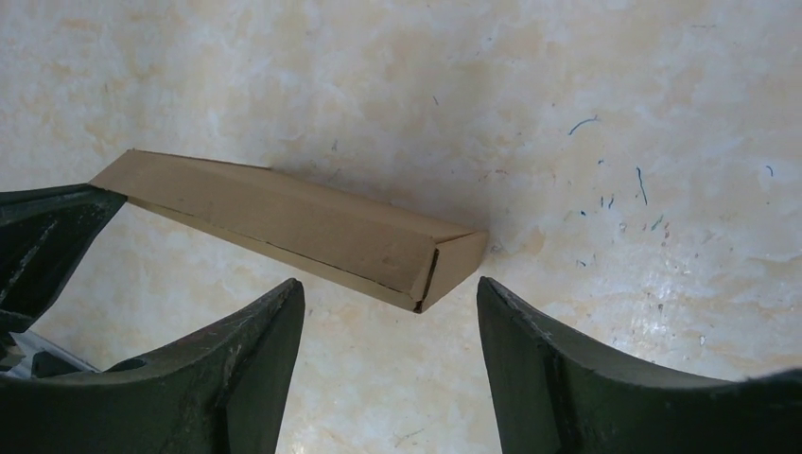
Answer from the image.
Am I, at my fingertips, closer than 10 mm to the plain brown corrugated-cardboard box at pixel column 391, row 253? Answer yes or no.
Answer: No.
